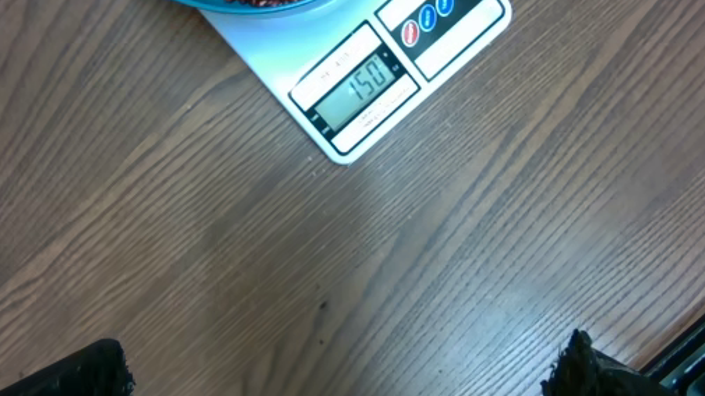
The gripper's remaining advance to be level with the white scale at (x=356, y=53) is 0.227 meters.
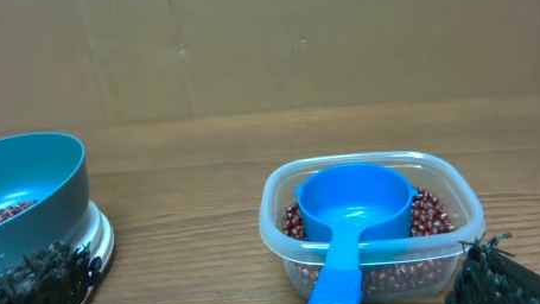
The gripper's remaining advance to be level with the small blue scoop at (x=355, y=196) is 0.211 meters.
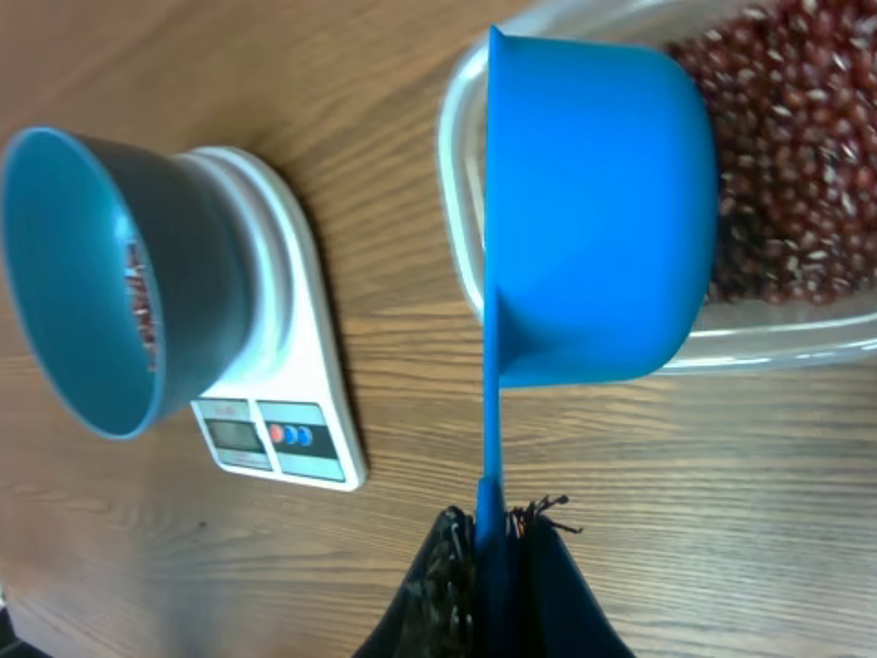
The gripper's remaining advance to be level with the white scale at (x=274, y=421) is 0.253 meters.
